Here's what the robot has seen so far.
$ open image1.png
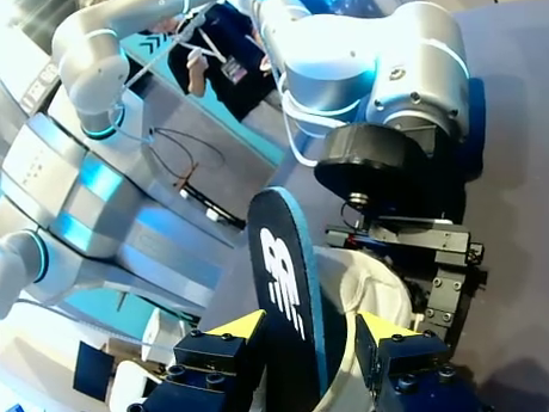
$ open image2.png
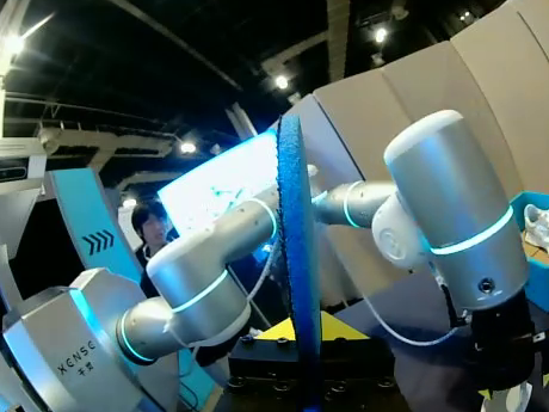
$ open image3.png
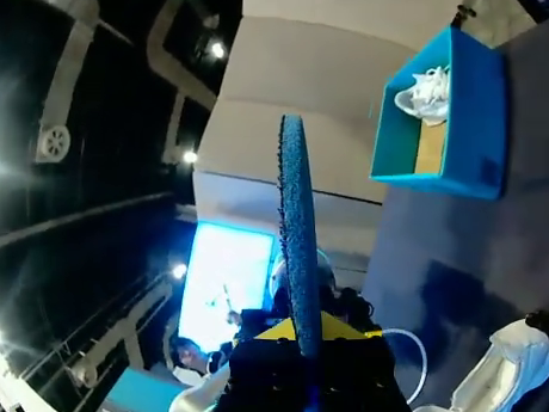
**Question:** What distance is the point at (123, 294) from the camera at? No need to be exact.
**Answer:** 439 cm.

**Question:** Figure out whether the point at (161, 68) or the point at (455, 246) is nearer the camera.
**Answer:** The point at (455, 246).

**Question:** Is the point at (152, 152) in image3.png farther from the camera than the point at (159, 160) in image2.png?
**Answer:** No.

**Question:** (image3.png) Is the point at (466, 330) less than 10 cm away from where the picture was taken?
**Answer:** No.

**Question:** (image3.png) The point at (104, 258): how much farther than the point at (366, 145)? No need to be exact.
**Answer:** 199 cm.

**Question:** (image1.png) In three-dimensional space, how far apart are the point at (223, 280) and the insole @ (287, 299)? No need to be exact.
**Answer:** 37 cm.

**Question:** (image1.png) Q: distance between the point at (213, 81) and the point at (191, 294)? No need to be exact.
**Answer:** 98 cm.

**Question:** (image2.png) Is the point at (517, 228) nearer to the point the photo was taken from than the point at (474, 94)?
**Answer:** Yes.

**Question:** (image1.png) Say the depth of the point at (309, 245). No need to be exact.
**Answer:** 10 cm.

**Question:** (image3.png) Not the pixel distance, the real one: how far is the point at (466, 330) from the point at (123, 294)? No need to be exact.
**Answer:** 566 cm.

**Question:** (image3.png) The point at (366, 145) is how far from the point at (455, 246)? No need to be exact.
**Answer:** 161 cm.

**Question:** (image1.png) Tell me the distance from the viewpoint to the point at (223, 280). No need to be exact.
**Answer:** 45 cm.

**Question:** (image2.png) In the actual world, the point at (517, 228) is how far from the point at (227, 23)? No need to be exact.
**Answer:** 461 cm.

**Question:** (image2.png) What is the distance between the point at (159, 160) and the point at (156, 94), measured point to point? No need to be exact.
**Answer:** 173 cm.

